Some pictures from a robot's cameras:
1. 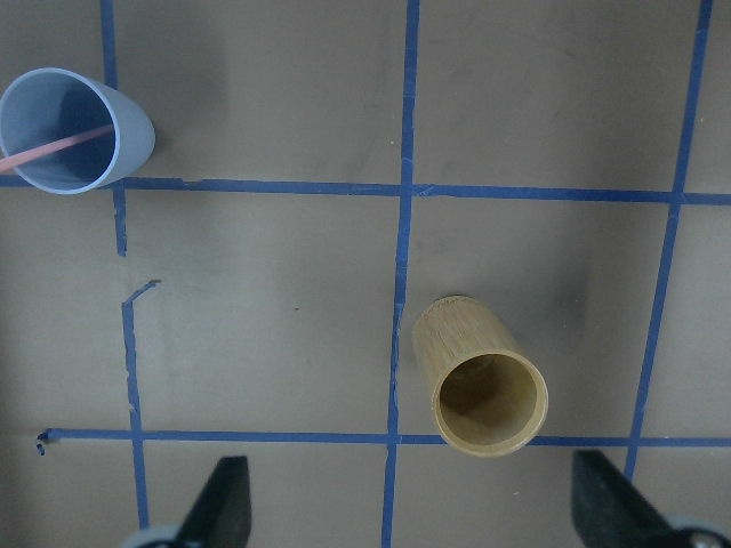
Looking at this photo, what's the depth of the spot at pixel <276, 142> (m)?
0.444

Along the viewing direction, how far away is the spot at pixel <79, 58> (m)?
0.427

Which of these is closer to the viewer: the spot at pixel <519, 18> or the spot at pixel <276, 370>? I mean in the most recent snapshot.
spot at pixel <519, 18>

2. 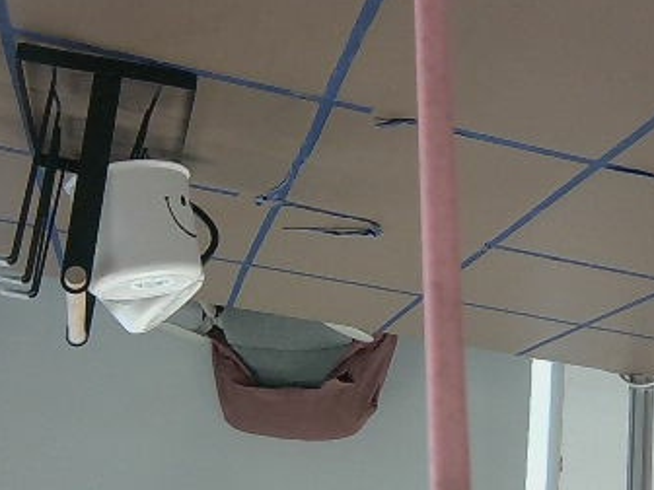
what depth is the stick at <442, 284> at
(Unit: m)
0.158

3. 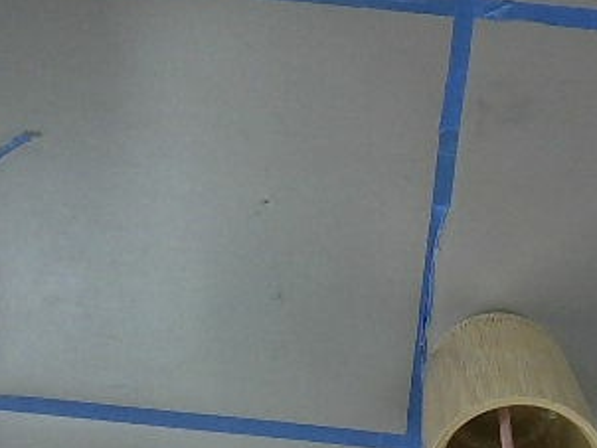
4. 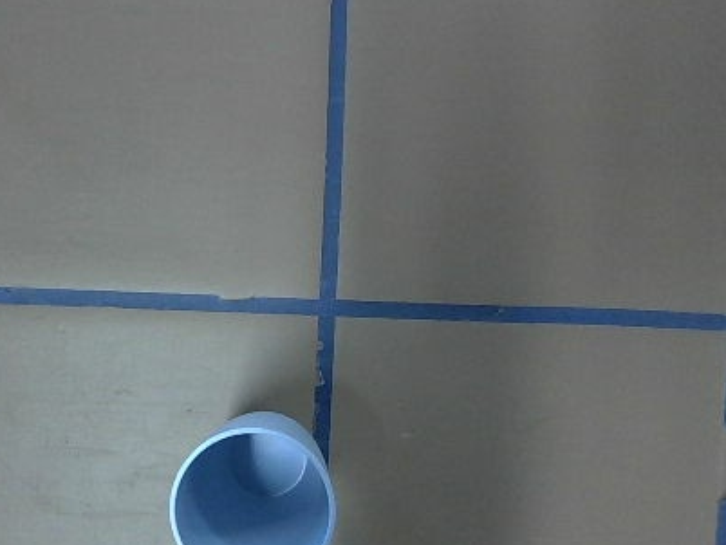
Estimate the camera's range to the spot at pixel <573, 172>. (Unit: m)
0.496

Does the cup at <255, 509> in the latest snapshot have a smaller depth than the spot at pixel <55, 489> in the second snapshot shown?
yes

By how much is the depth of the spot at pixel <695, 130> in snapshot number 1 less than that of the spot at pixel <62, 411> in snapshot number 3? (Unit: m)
0.084

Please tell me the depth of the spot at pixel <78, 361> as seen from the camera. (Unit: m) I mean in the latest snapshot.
0.483

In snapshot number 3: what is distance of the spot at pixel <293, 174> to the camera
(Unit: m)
0.489

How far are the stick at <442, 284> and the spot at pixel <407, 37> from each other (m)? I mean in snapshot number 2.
0.482

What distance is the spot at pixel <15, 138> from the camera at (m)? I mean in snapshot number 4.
0.478

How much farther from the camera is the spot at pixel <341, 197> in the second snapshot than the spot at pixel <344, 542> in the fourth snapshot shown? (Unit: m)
0.407

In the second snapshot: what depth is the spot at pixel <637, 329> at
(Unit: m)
1.222

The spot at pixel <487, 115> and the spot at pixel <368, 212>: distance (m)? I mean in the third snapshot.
0.080

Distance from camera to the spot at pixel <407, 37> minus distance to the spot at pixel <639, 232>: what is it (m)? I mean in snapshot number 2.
-0.274

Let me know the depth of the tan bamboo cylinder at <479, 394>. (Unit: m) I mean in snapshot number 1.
0.455

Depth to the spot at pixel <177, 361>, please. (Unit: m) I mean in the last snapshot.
0.486

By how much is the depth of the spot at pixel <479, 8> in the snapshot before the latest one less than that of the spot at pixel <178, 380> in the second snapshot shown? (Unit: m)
2.045

